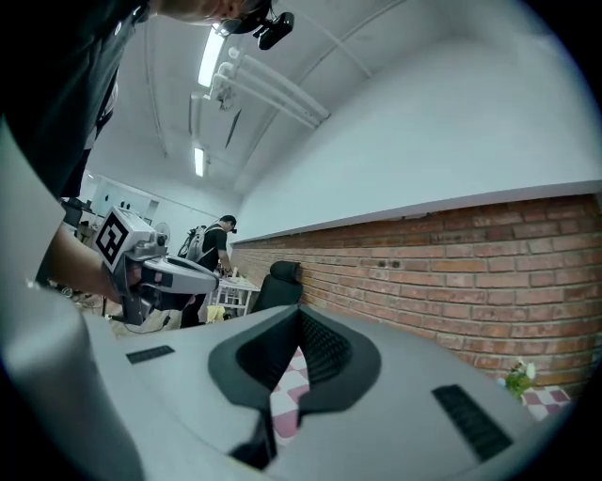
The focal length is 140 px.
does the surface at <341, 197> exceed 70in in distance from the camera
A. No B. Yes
A
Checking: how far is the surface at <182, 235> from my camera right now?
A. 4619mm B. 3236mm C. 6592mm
B
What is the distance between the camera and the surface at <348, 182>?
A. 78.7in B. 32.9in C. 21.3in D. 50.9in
B
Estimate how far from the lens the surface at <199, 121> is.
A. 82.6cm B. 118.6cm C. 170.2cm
C
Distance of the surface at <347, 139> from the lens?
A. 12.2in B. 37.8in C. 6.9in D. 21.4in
B
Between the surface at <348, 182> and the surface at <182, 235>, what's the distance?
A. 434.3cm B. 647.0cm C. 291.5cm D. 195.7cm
A
